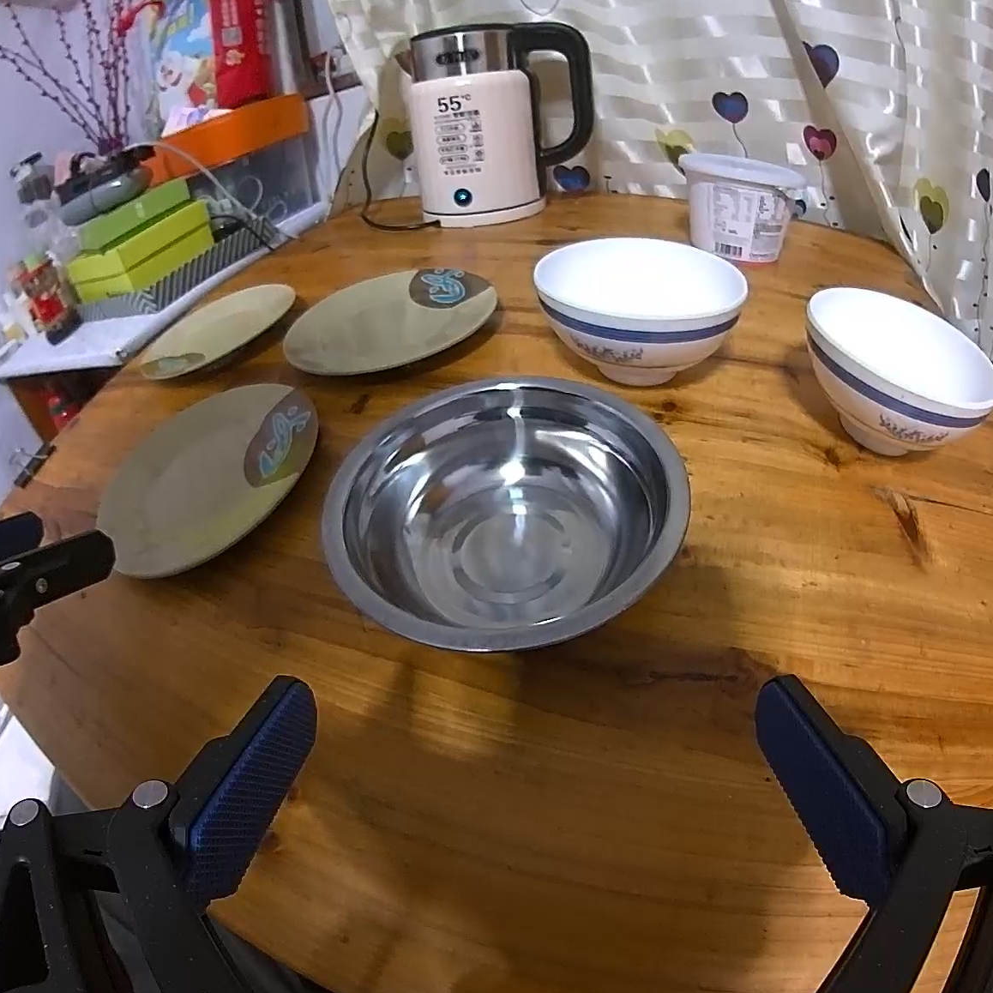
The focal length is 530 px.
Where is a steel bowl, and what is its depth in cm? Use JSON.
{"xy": [507, 512], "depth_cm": 22.0}
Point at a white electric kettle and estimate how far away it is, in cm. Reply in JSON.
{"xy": [483, 164], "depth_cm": 45.3}
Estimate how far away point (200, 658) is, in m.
0.187
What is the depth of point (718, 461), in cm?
23.7
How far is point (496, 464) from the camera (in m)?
0.227
